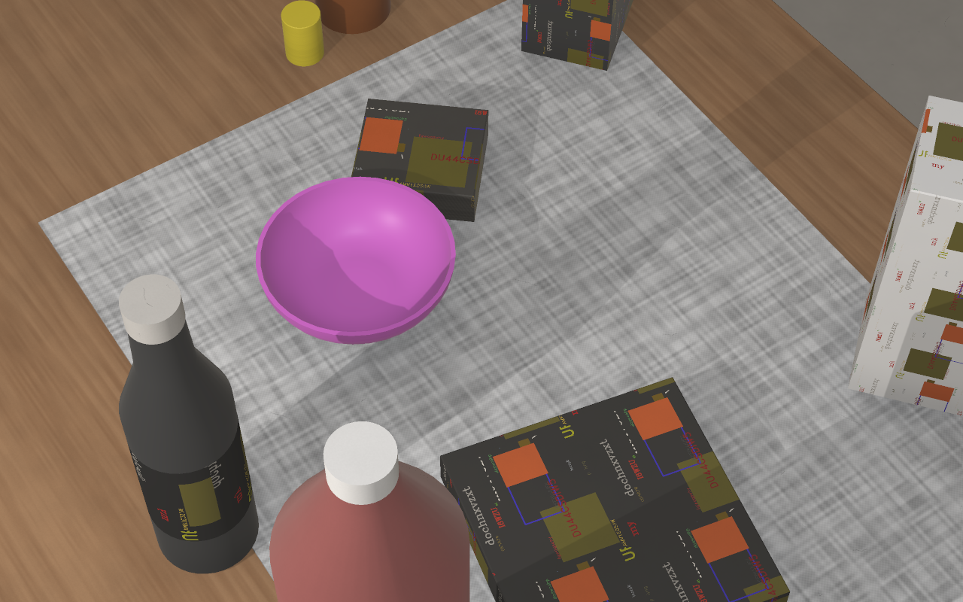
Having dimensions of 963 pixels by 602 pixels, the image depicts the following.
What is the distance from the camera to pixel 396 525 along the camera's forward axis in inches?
28.88

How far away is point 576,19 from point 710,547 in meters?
0.405

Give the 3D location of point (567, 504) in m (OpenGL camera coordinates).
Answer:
(0.050, -0.118, -1.025)

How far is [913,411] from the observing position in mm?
1094

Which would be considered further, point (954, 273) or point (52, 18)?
point (52, 18)

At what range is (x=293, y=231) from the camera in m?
1.149

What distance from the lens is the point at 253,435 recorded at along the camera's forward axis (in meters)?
1.082

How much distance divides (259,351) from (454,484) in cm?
16.9

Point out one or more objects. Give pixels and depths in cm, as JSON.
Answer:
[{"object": "bottle", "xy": [183, 435], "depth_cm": 91.1}, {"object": "box", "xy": [426, 151], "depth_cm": 117.9}]

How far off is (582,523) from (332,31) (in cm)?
45.0

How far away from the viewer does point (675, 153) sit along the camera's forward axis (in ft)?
3.988

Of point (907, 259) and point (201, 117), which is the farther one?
point (201, 117)

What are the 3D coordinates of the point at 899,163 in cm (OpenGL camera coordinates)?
(28.6, 9.4, -121.4)

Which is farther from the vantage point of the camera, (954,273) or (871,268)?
(871,268)

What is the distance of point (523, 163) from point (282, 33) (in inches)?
8.38

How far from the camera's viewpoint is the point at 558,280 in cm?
115.2

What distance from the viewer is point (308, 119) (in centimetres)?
123.2

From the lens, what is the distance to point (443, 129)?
46.87 inches
